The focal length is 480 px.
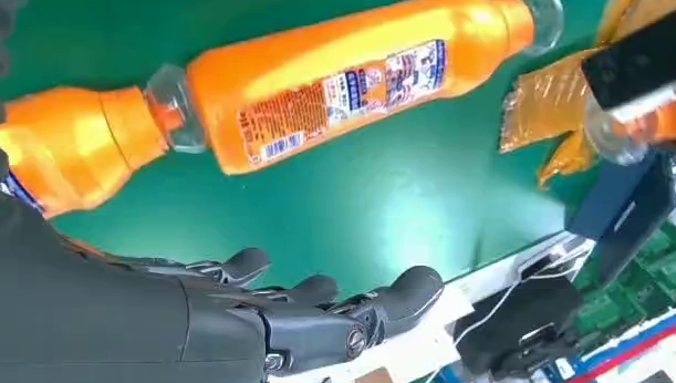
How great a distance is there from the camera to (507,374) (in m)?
1.01

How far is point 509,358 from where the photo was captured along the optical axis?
1.01 meters

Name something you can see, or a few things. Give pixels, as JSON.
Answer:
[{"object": "bottles", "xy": [74, 143]}]

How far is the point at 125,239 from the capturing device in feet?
1.45

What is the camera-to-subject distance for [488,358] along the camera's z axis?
3.314 feet

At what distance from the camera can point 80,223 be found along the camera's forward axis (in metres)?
0.41

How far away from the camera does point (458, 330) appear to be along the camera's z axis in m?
1.04
